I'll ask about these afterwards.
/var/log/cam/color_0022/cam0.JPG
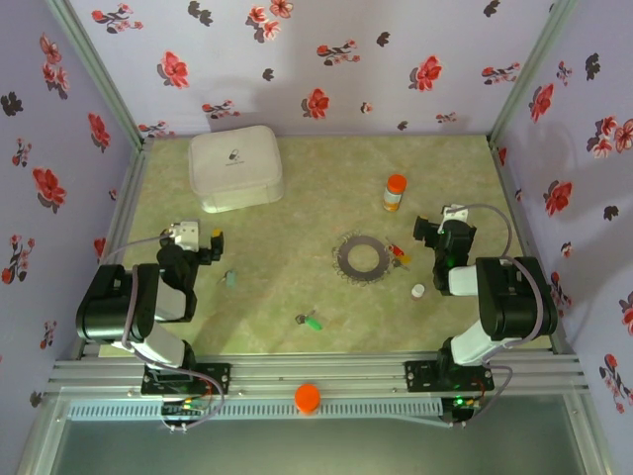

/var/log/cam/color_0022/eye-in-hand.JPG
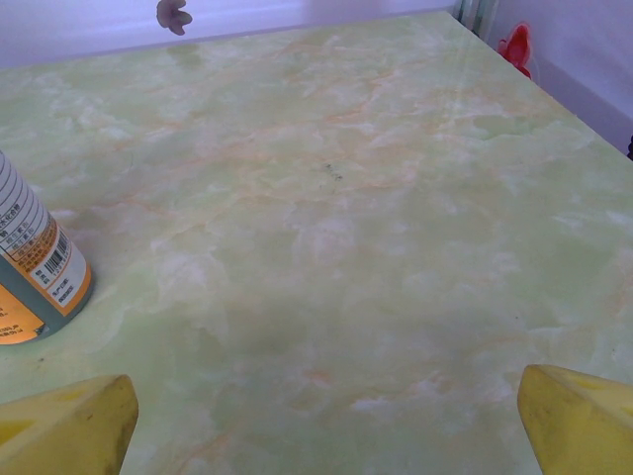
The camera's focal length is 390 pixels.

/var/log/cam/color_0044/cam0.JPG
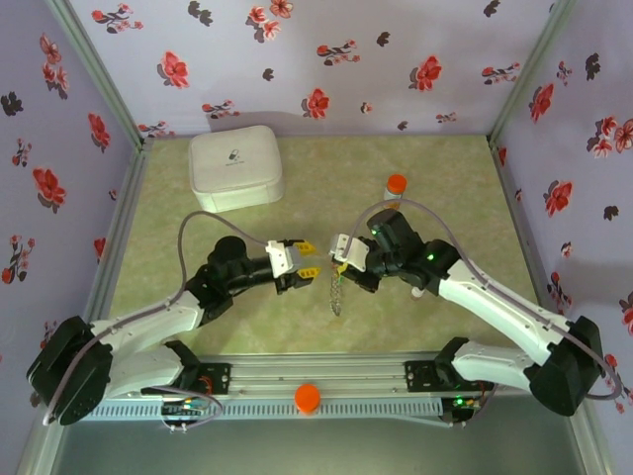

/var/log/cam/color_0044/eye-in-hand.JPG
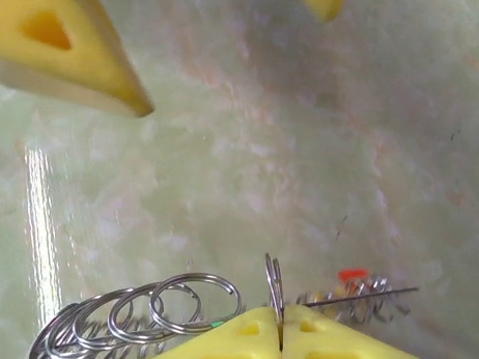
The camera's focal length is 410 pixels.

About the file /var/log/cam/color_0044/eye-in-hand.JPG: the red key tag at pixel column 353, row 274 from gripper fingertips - 18.5 centimeters
